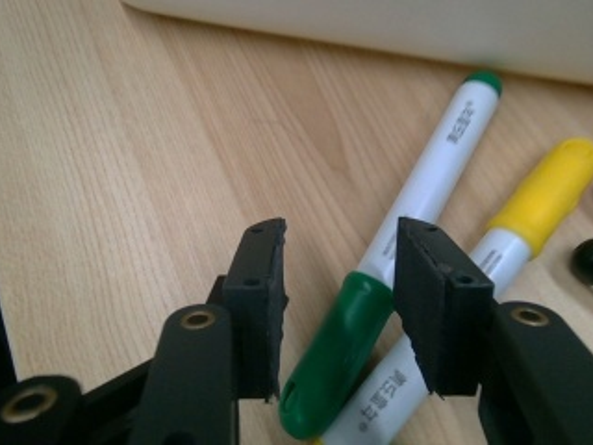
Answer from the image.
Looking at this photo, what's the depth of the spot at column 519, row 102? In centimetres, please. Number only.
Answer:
15.1
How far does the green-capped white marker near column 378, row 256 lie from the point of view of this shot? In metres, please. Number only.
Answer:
0.113
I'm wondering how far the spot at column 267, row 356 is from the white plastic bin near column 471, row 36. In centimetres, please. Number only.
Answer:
12.4
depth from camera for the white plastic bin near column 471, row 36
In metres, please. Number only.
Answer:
0.134
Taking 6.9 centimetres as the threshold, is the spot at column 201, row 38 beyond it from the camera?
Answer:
yep
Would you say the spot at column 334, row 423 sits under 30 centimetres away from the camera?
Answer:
yep
